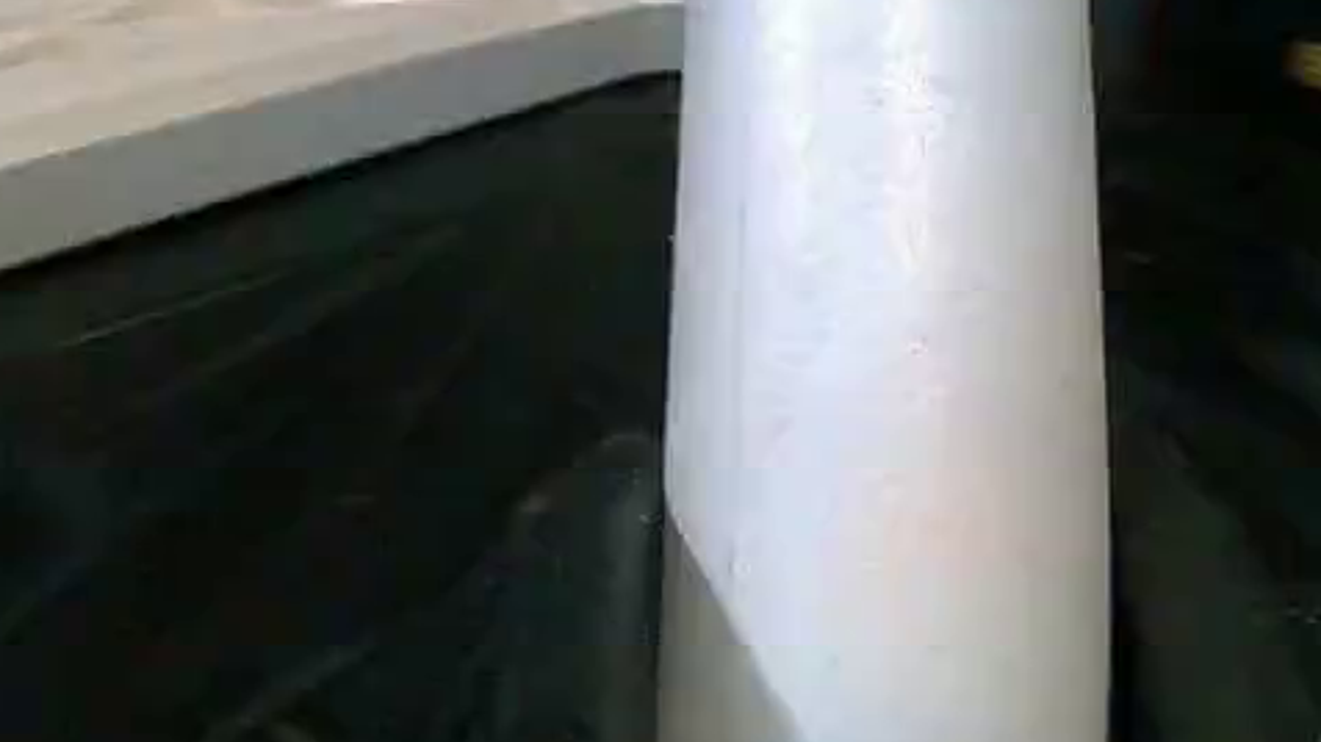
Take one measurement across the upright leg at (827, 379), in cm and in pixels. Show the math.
True size ≈ 3.7 cm
Endpoints: (671, 379), (1103, 379)
Size in pixels = 1103 − 671 = 432 px
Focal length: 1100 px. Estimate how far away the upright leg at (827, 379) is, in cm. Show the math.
Depth = focal length × true size / size in pixels = 1100 × 3.7 / 432 = 9.4 cm
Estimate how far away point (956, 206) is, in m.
0.089
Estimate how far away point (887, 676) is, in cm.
8.1
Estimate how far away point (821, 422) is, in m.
0.086
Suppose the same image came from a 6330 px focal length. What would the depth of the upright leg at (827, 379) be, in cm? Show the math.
Depth = focal length × true size / size in pixels = 6330 × 3.7 / 432 = 54.2 cm
